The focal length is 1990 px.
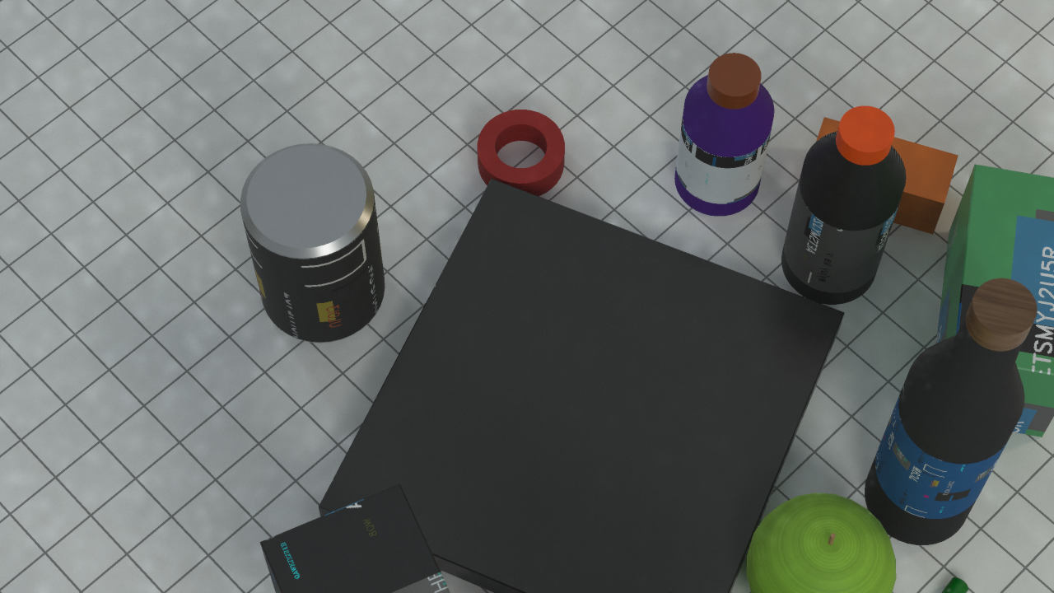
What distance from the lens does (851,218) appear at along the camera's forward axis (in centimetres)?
110.2

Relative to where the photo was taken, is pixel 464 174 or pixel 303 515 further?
pixel 464 174

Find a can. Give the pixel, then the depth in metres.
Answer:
(314, 241), 1.084 metres

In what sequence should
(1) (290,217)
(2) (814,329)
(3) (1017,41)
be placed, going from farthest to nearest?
(3) (1017,41) → (2) (814,329) → (1) (290,217)

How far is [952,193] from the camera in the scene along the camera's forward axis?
4.032ft

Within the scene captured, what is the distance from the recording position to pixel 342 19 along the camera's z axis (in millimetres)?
1289

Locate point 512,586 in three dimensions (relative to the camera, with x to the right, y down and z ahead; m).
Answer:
(-0.008, 0.158, 1.085)

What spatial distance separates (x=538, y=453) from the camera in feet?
3.683

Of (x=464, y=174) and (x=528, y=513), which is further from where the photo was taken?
(x=464, y=174)

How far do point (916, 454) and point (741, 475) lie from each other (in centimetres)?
12.1

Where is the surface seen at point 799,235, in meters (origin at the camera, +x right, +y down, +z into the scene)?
(0.157, -0.035, 1.151)

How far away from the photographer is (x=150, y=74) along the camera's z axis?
4.159ft

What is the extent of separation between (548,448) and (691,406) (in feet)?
0.281

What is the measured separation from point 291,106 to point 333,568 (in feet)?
1.407

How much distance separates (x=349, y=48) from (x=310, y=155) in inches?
7.34

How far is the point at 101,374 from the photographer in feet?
3.831

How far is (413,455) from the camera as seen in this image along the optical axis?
3.680 feet

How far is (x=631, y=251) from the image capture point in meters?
1.184
